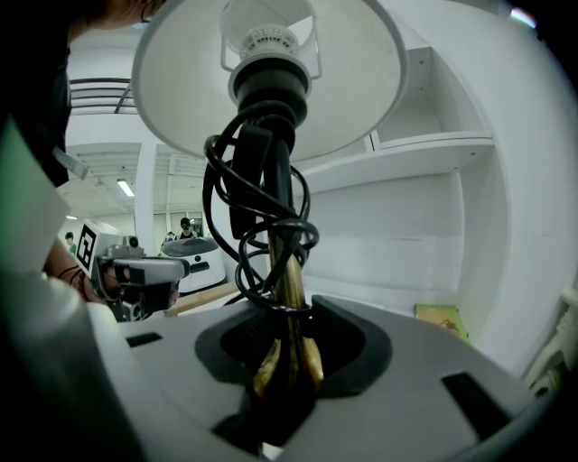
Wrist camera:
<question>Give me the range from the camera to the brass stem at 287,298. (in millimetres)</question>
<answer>88 millimetres from the camera.</answer>
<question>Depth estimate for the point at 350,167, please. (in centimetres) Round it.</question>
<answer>Close to 32 centimetres.</answer>
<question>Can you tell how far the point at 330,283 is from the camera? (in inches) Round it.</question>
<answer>That's 23 inches.</answer>
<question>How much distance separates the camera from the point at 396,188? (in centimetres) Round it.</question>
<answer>Approximately 41 centimetres.</answer>
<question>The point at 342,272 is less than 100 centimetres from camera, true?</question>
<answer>Yes.</answer>
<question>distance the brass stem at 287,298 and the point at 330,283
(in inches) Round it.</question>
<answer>I get 23 inches.</answer>
